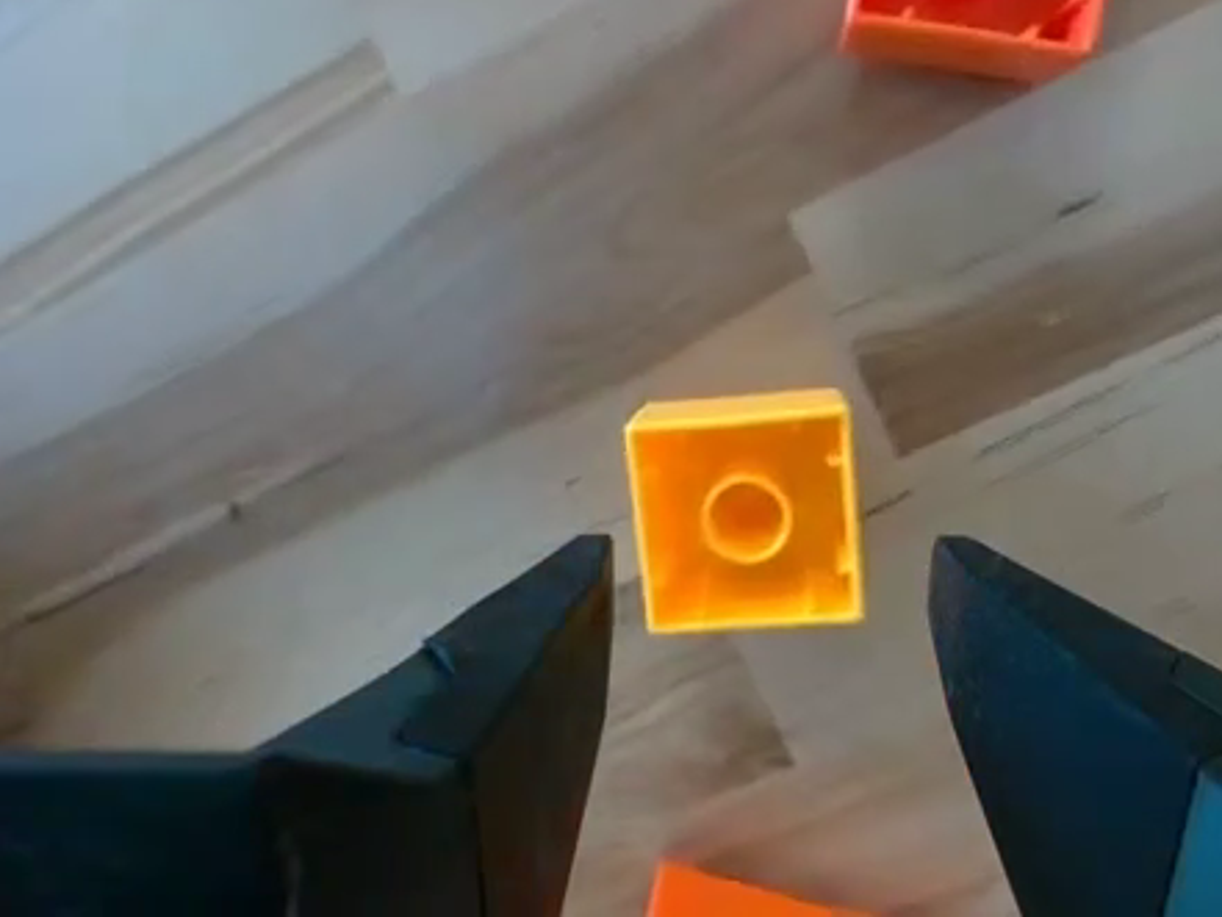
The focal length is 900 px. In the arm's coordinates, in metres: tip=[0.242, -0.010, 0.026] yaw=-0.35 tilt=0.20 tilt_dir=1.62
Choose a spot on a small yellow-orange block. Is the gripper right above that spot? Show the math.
Small yellow-orange block: at (744, 497)
Going straight down, the gripper lands at: (787, 532)
Offset right in the image ~ -0.006 m
Offset up in the image ~ 0.004 m
Image right, in the arm's axes = (cos(yaw), sin(yaw)) = (cos(-0.35), sin(-0.35)) = (0.939, -0.343)
Image up, in the arm's axes = (-sin(yaw), cos(yaw)) = (0.343, 0.939)
Move = offset right * image right + offset up * image up = -0.006 * (0.939, -0.343) + 0.004 * (0.343, 0.939) = (-0.004, 0.006) m
Goal = tip + move = (0.242, -0.010) + (-0.004, 0.006) = (0.238, -0.004) m
Distance to move = sqrt((-0.004)**2 + 0.006**2) = 0.007 m
Lined up (within 0.02 m)? 0.007 < 0.02, so yes
